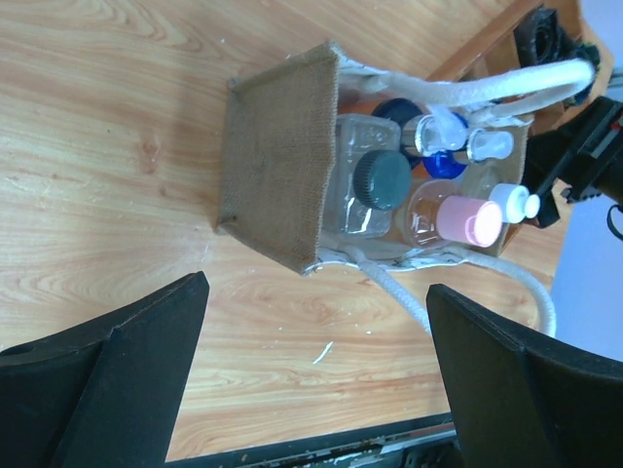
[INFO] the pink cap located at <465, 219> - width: 2.8 cm
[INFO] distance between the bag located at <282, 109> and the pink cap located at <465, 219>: 14.4 cm
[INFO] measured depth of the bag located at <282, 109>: 26.5 cm
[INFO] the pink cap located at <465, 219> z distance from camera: 24.1 cm
